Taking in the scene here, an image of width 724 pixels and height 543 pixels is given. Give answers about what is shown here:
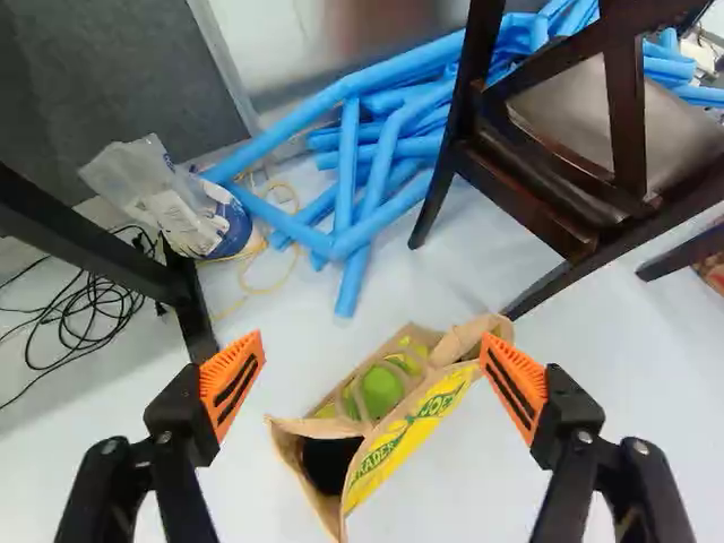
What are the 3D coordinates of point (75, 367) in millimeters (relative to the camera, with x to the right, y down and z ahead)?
(-851, 241, 750)

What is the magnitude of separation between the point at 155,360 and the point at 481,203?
1137 millimetres

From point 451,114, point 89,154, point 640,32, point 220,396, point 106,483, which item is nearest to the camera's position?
point 106,483

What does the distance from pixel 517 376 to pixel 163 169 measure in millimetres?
788

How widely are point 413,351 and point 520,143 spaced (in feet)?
1.36

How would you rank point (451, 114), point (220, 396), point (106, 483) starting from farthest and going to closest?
point (451, 114) > point (220, 396) > point (106, 483)

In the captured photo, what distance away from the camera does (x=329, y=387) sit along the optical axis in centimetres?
72.7

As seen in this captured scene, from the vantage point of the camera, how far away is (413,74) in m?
0.90

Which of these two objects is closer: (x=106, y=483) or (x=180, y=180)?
(x=106, y=483)

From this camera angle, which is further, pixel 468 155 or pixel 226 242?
pixel 226 242

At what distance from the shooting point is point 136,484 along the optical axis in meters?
0.10

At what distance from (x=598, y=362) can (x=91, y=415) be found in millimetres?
1394

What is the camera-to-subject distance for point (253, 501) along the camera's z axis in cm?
62.9

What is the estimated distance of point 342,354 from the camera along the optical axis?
0.76m

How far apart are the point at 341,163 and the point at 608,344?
3.075 feet

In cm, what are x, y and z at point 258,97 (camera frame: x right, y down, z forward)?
(-34.1, -55.7, 80.5)

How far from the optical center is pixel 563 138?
414 millimetres

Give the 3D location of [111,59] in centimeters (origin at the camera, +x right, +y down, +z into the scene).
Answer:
(-58.8, -50.5, 57.9)

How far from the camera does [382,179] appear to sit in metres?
0.80

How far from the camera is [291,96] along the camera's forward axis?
85.0 cm

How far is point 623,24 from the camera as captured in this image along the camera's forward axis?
0.22 m

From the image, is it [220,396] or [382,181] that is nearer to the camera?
[220,396]

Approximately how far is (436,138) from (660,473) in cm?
93.9
